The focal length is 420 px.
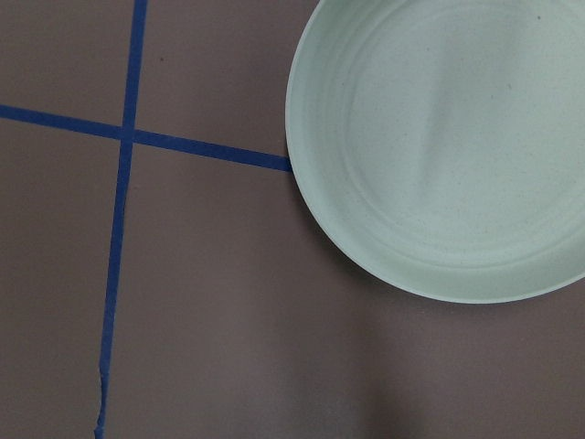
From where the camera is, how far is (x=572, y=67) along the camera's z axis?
255 mm

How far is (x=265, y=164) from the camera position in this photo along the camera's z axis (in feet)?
0.99

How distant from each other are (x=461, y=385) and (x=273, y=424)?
0.15 m

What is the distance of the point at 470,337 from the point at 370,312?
7.1cm

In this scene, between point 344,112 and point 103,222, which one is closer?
point 344,112

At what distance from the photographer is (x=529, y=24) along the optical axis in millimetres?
255

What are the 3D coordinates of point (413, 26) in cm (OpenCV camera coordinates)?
(7.6, -12.0, 26.5)

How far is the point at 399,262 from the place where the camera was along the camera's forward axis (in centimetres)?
28.2

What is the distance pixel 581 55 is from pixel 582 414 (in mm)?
242

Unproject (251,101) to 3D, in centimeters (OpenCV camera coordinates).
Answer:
(-2.9, -8.2, 29.6)

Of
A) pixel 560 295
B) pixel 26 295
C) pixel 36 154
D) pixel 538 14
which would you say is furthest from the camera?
pixel 26 295

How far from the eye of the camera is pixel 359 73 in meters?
0.27

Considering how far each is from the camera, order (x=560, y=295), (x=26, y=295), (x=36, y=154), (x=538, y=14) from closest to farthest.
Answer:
(x=538, y=14) → (x=560, y=295) → (x=36, y=154) → (x=26, y=295)

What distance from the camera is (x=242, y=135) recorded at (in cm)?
30.1

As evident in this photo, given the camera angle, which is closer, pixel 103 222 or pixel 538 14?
pixel 538 14

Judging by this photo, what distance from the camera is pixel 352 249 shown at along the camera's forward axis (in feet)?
0.91

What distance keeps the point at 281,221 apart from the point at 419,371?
0.15 m

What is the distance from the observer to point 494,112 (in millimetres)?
267

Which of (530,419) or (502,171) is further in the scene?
(530,419)

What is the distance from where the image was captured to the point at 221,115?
30.1 centimetres

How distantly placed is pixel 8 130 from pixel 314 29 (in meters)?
0.25

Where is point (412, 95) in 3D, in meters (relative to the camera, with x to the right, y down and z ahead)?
(0.078, -0.079, 0.273)

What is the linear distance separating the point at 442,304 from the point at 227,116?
0.20 metres
